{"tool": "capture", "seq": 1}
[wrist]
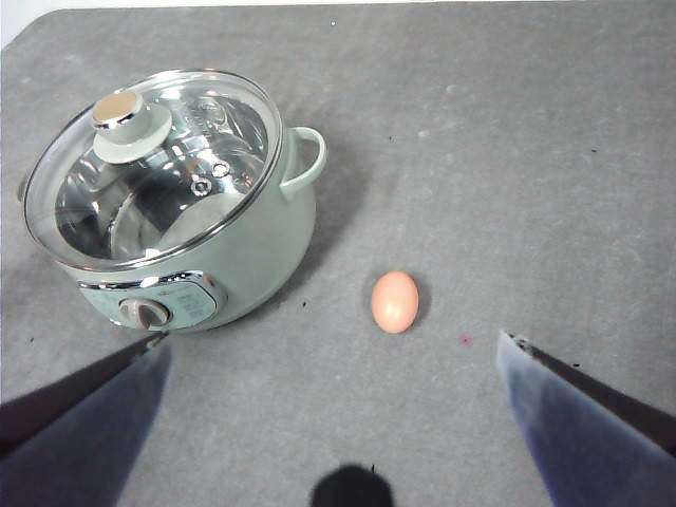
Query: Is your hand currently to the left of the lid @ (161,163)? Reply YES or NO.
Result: NO
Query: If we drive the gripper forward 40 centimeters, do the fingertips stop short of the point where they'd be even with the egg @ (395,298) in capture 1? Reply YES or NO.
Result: NO
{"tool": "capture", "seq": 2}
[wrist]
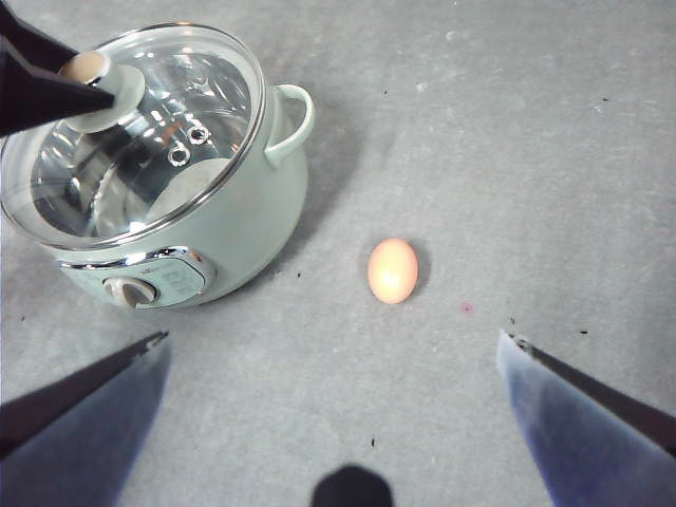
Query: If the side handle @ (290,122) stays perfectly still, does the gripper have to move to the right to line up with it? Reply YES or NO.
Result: NO
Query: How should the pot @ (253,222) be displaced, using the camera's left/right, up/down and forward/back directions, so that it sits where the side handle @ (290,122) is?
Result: Right: 2.9 centimeters / up: 8.6 centimeters / forward: 1.3 centimeters
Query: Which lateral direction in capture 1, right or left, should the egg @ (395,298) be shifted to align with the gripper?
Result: Left
